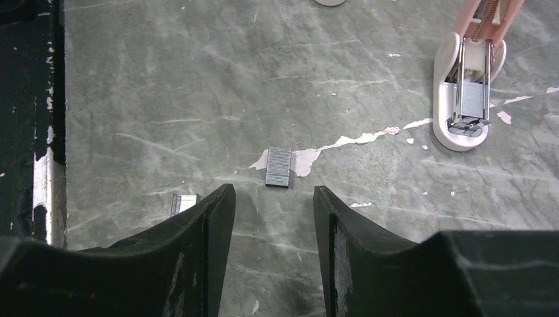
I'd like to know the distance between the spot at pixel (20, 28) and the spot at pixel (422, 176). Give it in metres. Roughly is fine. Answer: 0.27 m
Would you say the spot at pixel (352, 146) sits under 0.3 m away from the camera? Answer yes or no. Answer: Yes
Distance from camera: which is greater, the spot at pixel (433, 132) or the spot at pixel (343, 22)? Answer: The spot at pixel (343, 22)
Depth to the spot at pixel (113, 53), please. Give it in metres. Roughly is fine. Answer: 0.19 m
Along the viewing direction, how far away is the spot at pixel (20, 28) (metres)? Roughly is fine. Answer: 0.19 m
